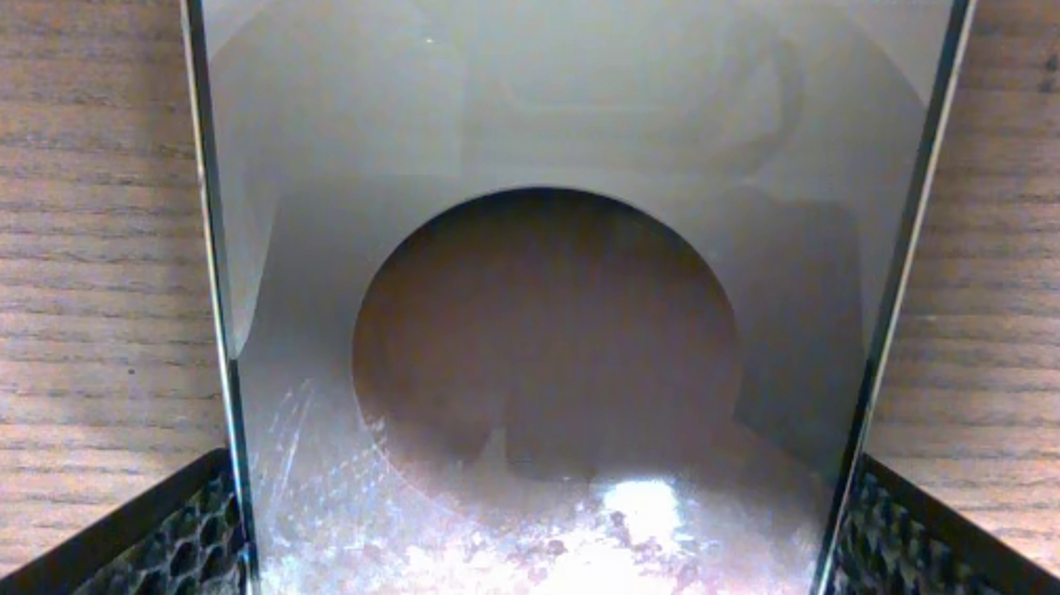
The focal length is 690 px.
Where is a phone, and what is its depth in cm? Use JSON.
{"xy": [571, 101], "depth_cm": 7.4}
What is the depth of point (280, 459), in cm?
9.0
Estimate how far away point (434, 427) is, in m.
0.088
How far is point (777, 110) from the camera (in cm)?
7.5
